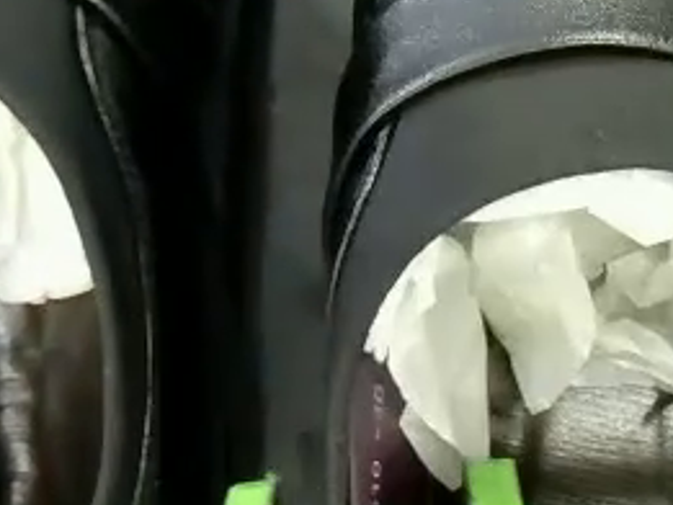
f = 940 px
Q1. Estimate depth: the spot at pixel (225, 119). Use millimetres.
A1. ~188 millimetres

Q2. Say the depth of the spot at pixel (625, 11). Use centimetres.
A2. ~11.3 centimetres

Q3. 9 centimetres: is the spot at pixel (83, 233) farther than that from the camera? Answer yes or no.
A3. yes

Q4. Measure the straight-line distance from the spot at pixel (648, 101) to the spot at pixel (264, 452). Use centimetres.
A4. ~14.4 centimetres

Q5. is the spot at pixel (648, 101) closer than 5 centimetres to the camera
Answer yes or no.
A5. no

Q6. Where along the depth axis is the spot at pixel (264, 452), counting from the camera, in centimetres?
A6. ~22.4 centimetres

